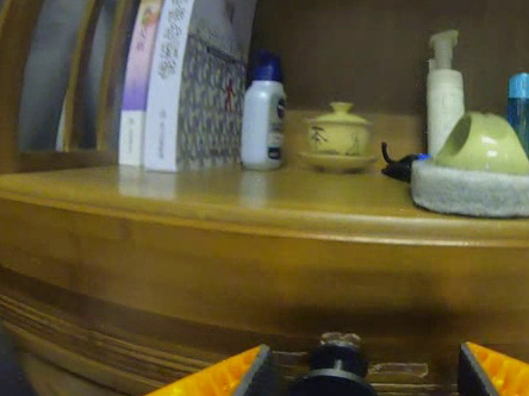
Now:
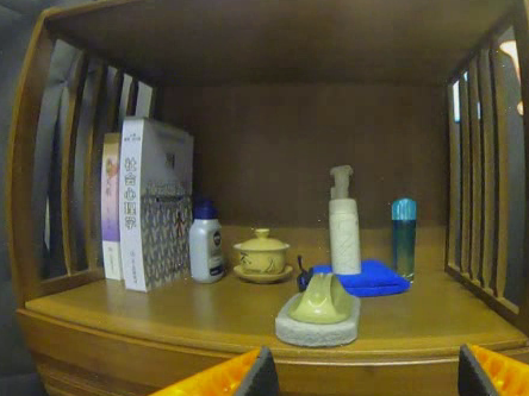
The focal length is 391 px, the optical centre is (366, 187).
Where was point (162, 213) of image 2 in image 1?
[211, 70]
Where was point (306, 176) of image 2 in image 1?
[390, 61]
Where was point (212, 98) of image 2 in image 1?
out of view
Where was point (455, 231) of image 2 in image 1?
out of view
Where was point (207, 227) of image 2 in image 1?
[270, 91]
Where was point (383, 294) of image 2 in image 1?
hidden
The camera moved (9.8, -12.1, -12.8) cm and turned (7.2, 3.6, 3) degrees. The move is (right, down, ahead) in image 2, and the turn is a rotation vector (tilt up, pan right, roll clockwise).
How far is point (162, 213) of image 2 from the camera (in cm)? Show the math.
Match in image 1: (211, 70)
Lens distortion: too large to triangulate
Estimated depth ~ 49.2 cm
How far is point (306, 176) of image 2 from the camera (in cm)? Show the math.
Match in image 1: (390, 61)
Lens distortion: too large to triangulate
Estimated depth ~ 66.1 cm
